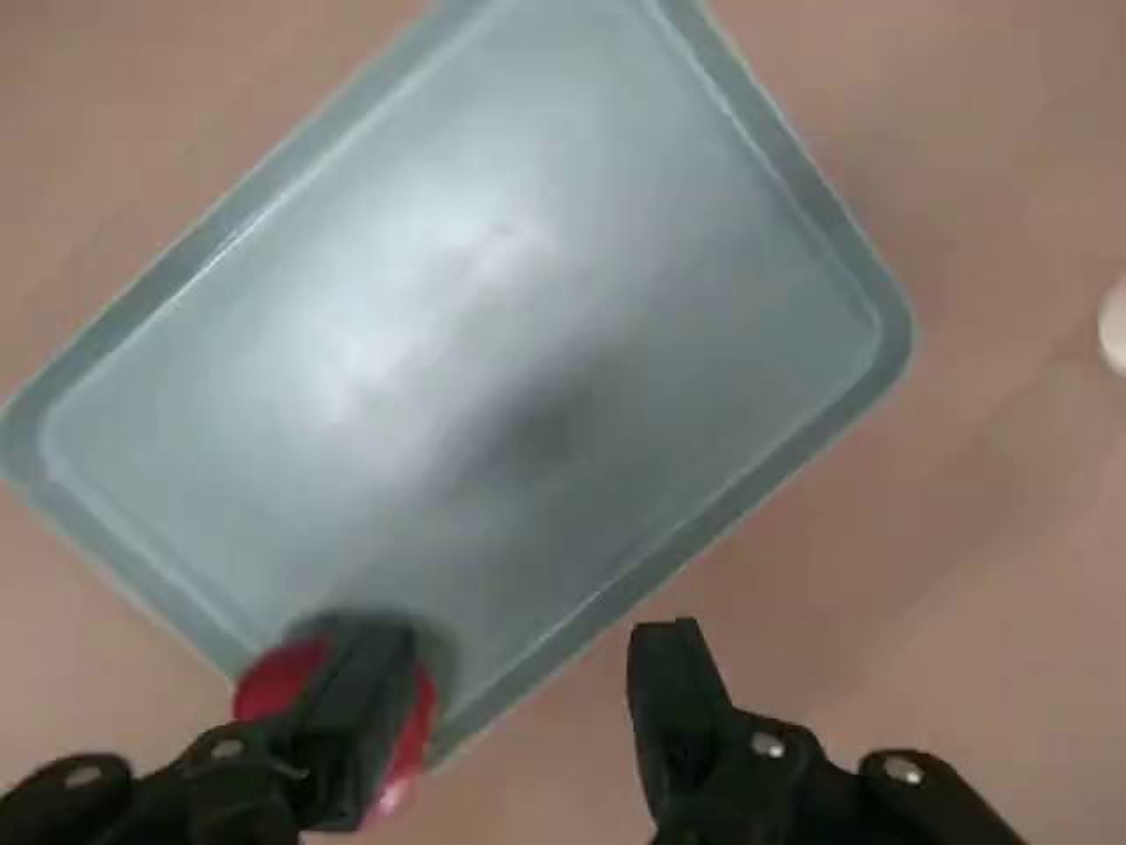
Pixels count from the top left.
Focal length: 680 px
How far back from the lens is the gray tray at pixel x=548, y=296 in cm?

30.4 centimeters

